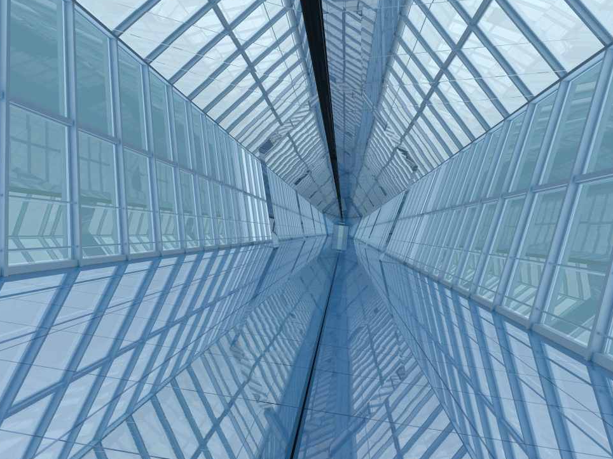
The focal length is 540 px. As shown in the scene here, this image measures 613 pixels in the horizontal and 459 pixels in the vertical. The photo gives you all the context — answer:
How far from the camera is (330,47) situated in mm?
7533

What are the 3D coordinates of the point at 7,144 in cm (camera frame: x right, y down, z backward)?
(-394, -108, -712)

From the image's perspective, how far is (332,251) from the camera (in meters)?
30.1

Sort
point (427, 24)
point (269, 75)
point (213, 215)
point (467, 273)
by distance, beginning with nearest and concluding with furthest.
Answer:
point (427, 24)
point (269, 75)
point (213, 215)
point (467, 273)

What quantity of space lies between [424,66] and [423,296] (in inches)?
188

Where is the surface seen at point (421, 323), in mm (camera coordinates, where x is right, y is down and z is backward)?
(1498, 1154, -7761)

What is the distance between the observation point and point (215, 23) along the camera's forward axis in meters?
7.85

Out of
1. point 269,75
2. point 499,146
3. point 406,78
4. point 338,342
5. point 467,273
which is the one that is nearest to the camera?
point 338,342

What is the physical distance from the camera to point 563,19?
702 centimetres

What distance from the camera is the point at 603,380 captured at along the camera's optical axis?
5633 millimetres

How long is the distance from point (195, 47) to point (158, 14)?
1.56m

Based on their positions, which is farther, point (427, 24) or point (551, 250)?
point (551, 250)

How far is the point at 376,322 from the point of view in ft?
24.0

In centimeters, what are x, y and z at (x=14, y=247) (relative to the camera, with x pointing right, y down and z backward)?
(-1798, 98, -3519)

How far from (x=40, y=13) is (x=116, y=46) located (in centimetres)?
3500

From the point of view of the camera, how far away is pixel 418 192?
82.1 feet

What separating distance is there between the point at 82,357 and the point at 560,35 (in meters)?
7.48

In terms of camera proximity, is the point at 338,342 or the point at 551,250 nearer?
the point at 338,342

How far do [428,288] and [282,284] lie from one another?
468cm

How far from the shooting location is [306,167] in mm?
27290

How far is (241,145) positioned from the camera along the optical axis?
25587 millimetres

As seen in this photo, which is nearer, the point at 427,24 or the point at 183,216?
the point at 427,24

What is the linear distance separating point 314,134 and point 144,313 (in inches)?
418
